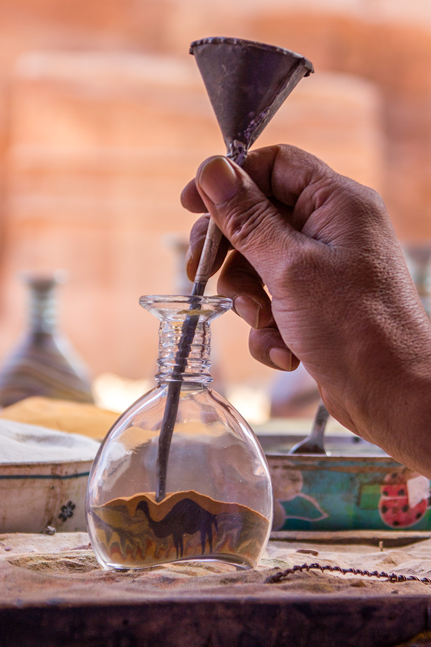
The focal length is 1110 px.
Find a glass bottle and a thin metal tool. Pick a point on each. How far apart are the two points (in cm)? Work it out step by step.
Glass bottle: at (194, 465), depth ≈ 53.9 cm
Thin metal tool: at (240, 122), depth ≈ 57.4 cm
Offset across the image ≈ 17.5 cm
Depth offset = 57.4 - 53.9 = 3.5 cm
Straight-line distance = sqrt(offset across the image^2 + depth offset^2) = sqrt(17.5^2 + 3.5^2) = 17.8 cm
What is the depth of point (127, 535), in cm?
53.3
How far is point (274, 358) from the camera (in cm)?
62.0
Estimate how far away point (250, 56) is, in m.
0.55
